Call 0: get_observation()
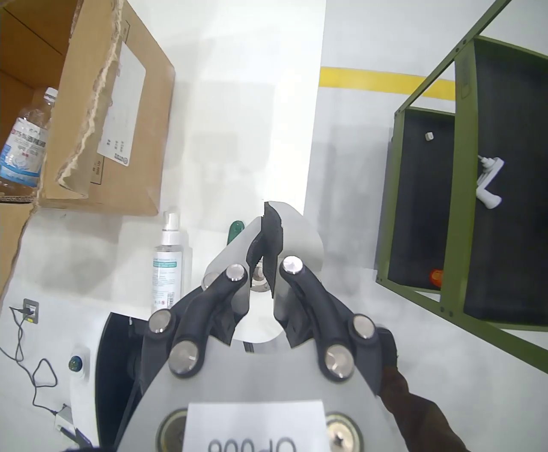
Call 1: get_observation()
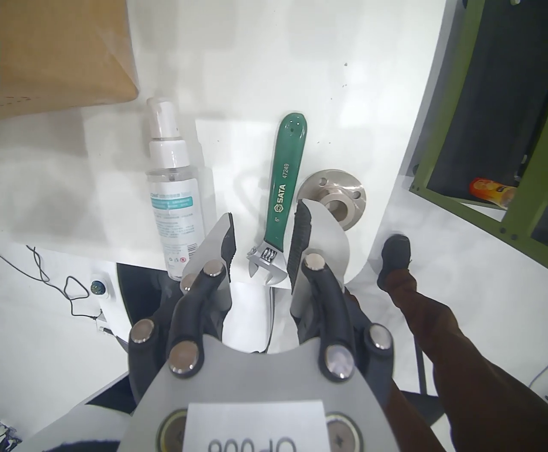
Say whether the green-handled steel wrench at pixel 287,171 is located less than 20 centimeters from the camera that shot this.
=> yep
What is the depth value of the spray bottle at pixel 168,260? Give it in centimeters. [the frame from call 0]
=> 26.4 centimeters
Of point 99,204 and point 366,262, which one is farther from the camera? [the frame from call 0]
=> point 366,262
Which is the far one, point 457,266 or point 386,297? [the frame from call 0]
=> point 386,297
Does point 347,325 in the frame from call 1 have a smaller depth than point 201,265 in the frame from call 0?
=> yep
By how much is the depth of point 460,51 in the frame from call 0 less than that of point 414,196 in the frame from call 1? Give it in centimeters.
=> 33.6 centimeters
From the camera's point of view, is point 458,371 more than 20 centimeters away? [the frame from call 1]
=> yep
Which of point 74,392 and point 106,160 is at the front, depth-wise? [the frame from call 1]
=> point 106,160
